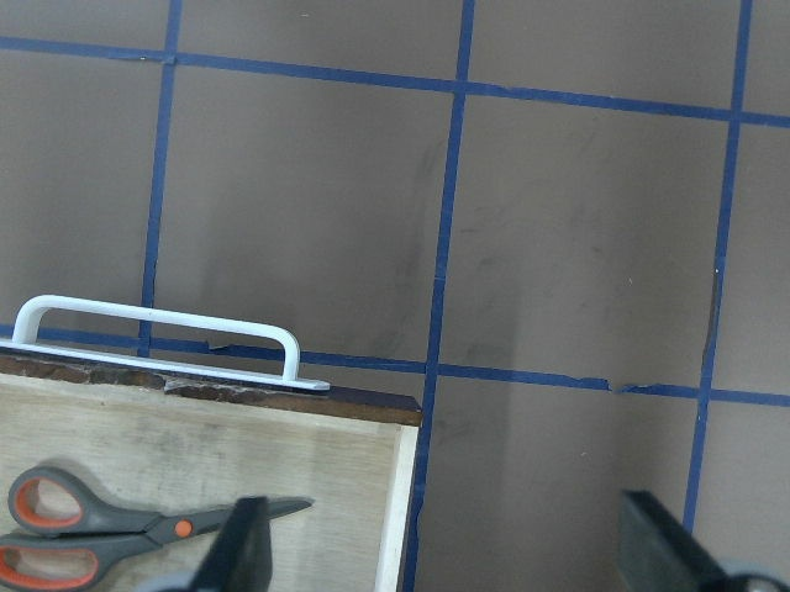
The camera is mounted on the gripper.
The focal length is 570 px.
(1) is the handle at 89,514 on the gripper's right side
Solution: no
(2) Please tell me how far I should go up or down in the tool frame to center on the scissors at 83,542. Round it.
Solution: 4in down
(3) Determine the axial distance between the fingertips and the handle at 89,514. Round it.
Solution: 7in
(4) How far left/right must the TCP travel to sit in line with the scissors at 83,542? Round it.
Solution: 8in left
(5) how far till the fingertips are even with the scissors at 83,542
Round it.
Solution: 7in
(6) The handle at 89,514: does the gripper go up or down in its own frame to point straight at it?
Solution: down
